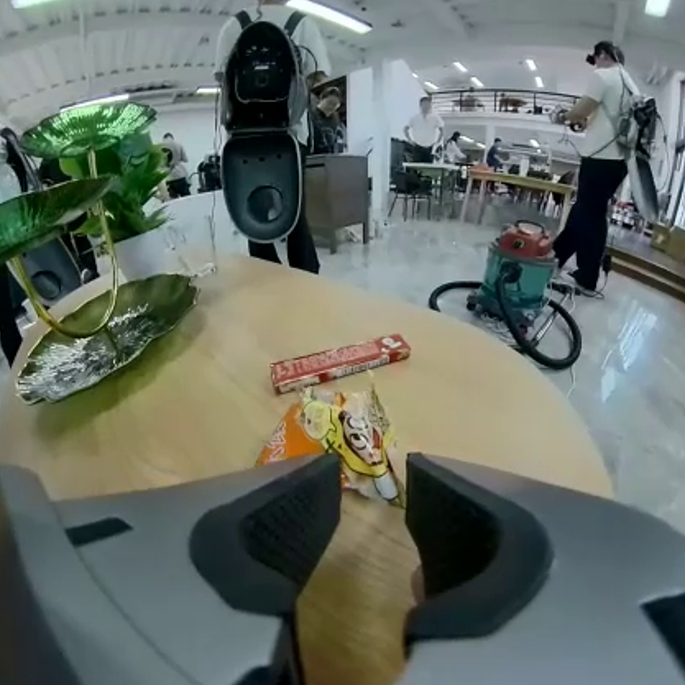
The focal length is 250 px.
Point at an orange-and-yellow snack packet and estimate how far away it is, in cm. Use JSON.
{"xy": [337, 434], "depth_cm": 13.6}
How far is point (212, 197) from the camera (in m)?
2.313
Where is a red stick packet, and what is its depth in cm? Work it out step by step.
Position in the image: (340, 362)
Endpoints: (271, 379), (409, 345)
Size in pixels = √((409 − 271)² + (379 − 345)²) = 142 px
Physical size ≈ 11.9 cm
Distance from the camera = focal length × physical size / size in pixels = 250 × 11.9 / 142 = 21.0 cm
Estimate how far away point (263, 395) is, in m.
0.183
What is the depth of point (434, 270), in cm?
168.5
